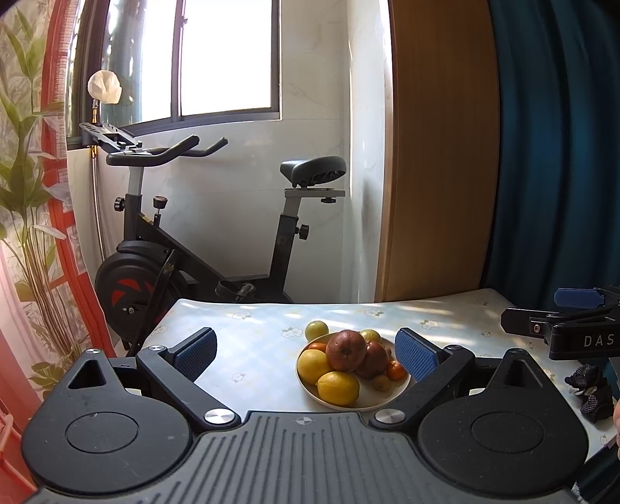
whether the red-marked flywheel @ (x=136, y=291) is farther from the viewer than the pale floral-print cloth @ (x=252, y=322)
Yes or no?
yes
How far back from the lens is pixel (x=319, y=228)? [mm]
1282 millimeters
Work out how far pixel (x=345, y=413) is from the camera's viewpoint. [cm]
6.2 centimeters
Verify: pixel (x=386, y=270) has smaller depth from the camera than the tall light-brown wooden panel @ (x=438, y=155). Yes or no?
no
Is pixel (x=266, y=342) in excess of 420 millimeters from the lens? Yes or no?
yes
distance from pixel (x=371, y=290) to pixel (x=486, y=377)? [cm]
79.1 centimeters
